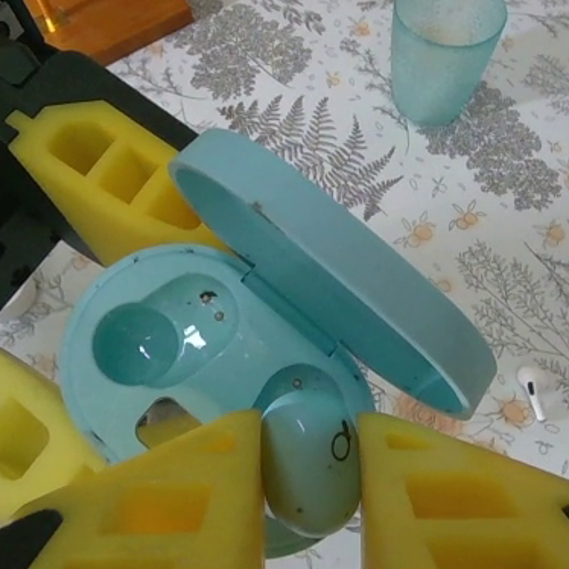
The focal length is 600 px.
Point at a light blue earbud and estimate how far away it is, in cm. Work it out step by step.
Position in the image: (309, 443)
Opposite edges: (311, 388), (311, 536)
Span in the image = 536 - 388 = 148 px
Actual span ~ 2.1 cm
Distance = focal length * actual span / span in the image = 600 * 2.1 / 148 = 8.5 cm
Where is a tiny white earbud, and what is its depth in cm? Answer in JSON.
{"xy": [530, 376], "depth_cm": 36.7}
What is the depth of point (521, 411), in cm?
36.2
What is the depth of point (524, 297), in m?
0.400
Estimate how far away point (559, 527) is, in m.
0.059
